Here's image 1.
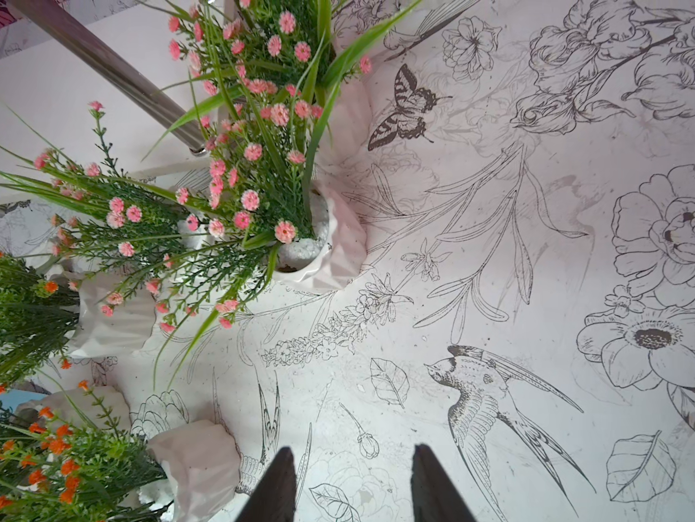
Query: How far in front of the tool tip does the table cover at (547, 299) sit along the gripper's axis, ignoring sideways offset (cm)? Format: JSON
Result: {"answer_cm": 17.8}
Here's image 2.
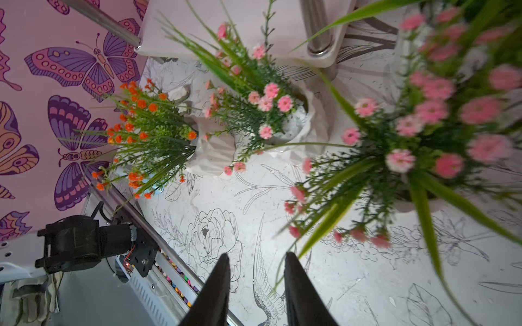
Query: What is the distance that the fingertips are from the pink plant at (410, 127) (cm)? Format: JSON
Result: {"answer_cm": 9.9}
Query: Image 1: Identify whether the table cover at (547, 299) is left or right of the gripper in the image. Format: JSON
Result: {"answer": "right"}
